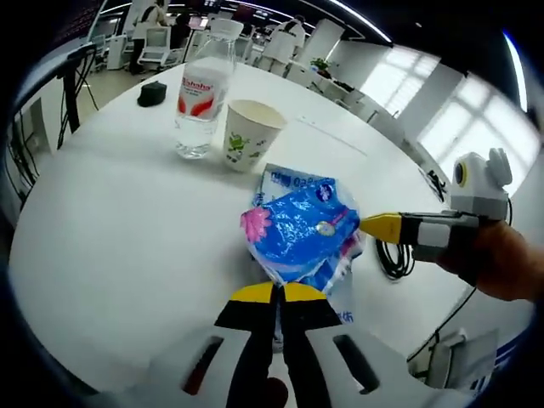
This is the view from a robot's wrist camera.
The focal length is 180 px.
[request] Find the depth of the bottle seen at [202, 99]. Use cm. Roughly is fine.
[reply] 15 centimetres
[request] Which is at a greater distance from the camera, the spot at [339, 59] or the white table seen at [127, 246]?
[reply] The spot at [339, 59]
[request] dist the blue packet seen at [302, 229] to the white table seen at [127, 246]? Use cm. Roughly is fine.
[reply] 16 centimetres
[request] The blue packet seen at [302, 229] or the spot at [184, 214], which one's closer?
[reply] The blue packet seen at [302, 229]
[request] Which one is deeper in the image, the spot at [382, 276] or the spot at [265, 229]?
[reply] The spot at [382, 276]
